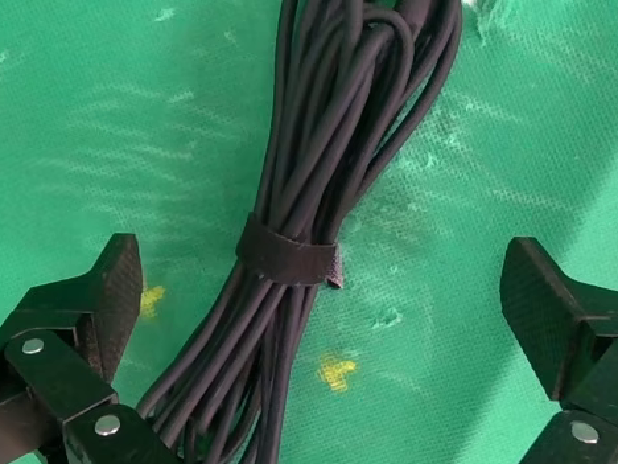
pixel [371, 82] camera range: 142 mm
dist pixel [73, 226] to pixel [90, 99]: 37 mm
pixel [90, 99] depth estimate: 156 mm
